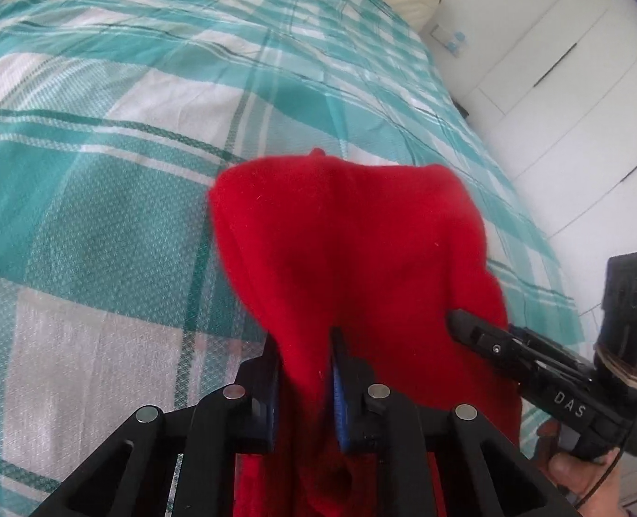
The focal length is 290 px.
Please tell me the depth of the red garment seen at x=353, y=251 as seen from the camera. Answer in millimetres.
137

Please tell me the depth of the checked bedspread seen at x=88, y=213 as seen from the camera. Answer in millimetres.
92

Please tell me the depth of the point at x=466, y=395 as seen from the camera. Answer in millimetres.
138

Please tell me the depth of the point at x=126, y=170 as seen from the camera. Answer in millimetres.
108

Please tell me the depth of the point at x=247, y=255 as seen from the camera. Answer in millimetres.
106

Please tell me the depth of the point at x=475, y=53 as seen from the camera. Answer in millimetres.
1267

